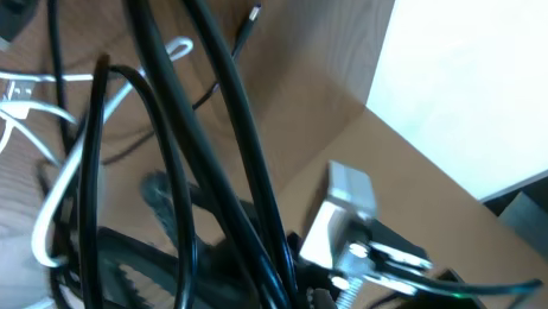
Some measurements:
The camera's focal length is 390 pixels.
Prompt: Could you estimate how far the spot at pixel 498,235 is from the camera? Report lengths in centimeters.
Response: Roughly 87.4 centimeters.

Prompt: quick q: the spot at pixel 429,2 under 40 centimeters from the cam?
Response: No.

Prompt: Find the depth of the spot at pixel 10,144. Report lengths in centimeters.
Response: Roughly 26.1 centimeters.

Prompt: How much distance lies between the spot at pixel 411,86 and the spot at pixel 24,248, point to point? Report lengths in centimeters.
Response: roughly 67.7 centimeters

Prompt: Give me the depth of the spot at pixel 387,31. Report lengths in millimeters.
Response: The camera is 684 millimeters from the spot at pixel 387,31.

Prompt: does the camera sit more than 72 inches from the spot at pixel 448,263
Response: No.

